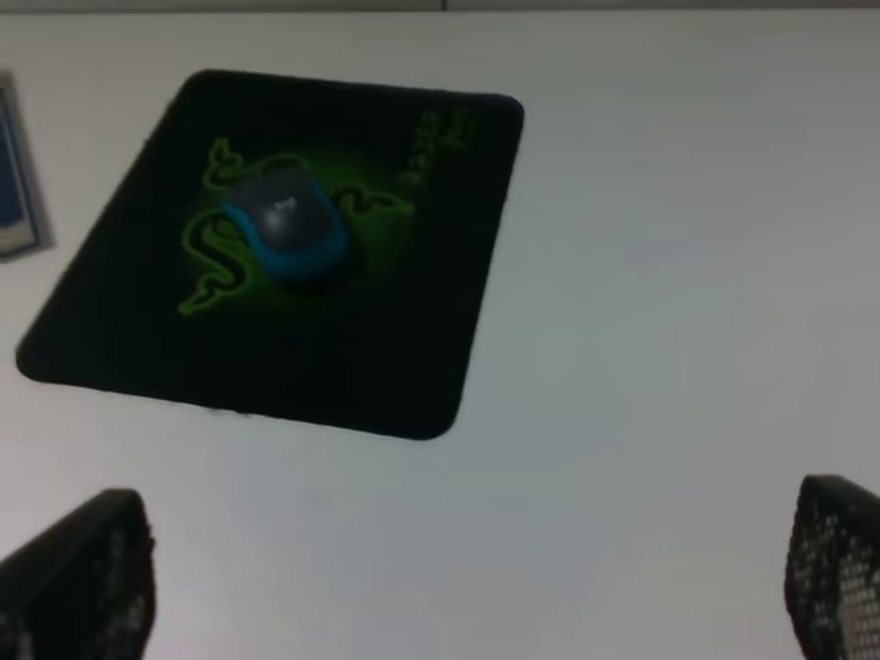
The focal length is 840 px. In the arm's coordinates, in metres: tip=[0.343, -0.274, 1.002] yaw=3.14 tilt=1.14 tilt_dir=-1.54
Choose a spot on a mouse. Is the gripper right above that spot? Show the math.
Mouse: pixel (289, 219)
Spot straight below the gripper: below the image
Offset right in the image ~ -0.090 m
Offset up in the image ~ 0.305 m
Image right, in the arm's axes = (cos(yaw), sin(yaw)) = (cos(3.14), sin(3.14)) = (-1.000, 0.002)
Image up, in the arm's axes = (-sin(yaw), cos(yaw)) = (-0.002, -1.000)
Move = offset right * image right + offset up * image up = -0.090 * (-1.000, 0.002) + 0.305 * (-0.002, -1.000) = (0.089, -0.305) m
Target = tip + move = (0.343, -0.274) + (0.089, -0.305) = (0.432, -0.579) m
Length of the move = sqrt(0.089**2 + (-0.305)**2) = 0.318 m
Lined up (within 0.02 m)? 0.318 >= 0.02, so no
